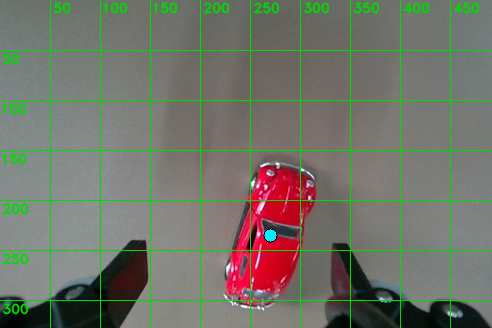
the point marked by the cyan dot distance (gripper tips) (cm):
4
